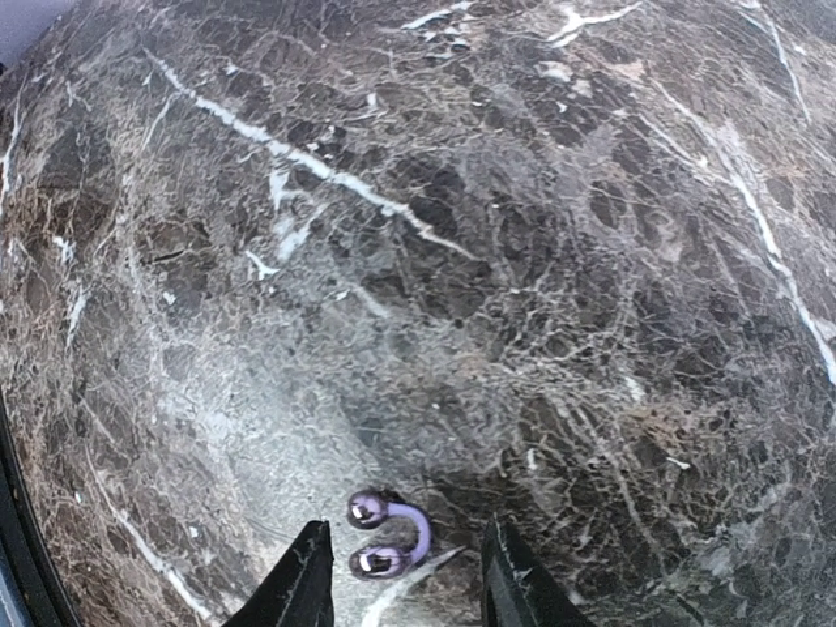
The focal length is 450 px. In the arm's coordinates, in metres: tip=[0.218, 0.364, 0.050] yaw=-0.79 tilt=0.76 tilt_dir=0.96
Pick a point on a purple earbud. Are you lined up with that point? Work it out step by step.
Purple earbud: pixel (372, 508)
Spot straight below the gripper: (427, 517)
Error right in the image ≈ -0.017 m
Error up in the image ≈ 0.003 m
Image right, in the arm's axes = (cos(yaw), sin(yaw)) = (cos(-0.79), sin(-0.79)) = (0.704, -0.710)
Image up, in the arm's axes = (-sin(yaw), cos(yaw)) = (0.710, 0.704)
Move = error right · image right + error up · image up = -0.017 · (0.704, -0.710) + 0.003 · (0.710, 0.704) = (-0.010, 0.014) m
Target = tip + move = (0.218, 0.364) + (-0.010, 0.014) = (0.208, 0.378) m
Length of the move = √((-0.010)² + 0.014²) = 0.017 m
Lined up (within 0.02 m)? 0.017 < 0.02, so yes
